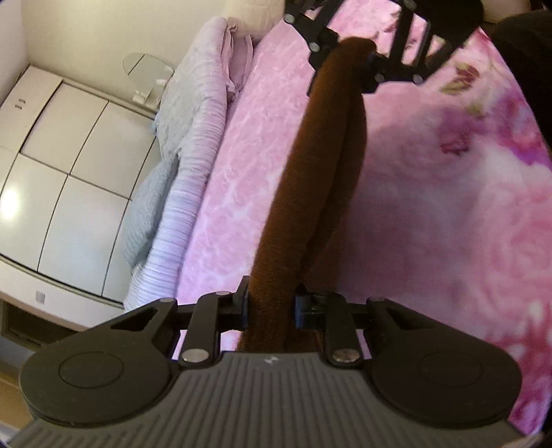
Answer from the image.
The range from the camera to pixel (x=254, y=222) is 49.0 cm.
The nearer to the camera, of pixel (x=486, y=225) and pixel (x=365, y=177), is pixel (x=486, y=225).
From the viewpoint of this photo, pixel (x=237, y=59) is 104.9 cm away.
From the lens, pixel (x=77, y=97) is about 157.3 cm away.
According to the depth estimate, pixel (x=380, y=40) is 32.3 cm from the camera.
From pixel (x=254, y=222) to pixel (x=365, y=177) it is 26.0 cm.
